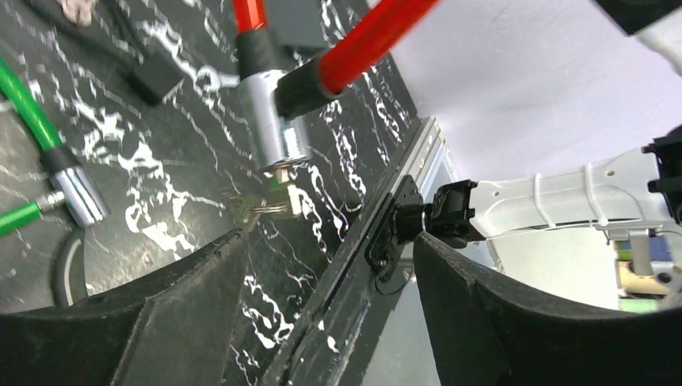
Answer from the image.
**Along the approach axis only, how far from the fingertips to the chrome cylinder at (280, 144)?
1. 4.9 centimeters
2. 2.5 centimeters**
2. 2.5 centimeters

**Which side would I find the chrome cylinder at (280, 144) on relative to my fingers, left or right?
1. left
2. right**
1. left

